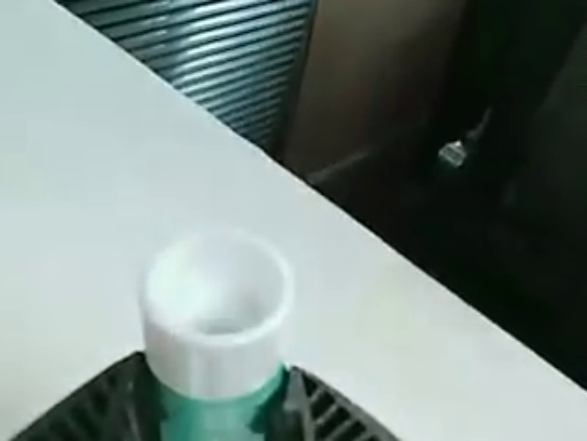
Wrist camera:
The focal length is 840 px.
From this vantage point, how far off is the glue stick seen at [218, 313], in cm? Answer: 12.8 cm from the camera.
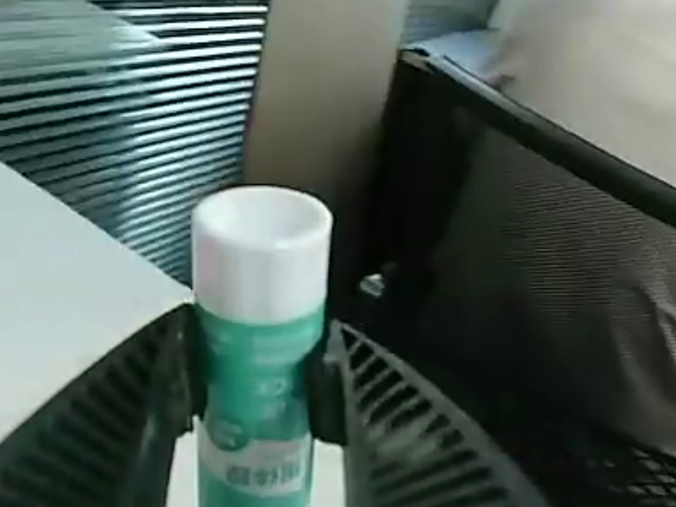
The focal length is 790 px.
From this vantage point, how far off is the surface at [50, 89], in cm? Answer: 95.2 cm from the camera.
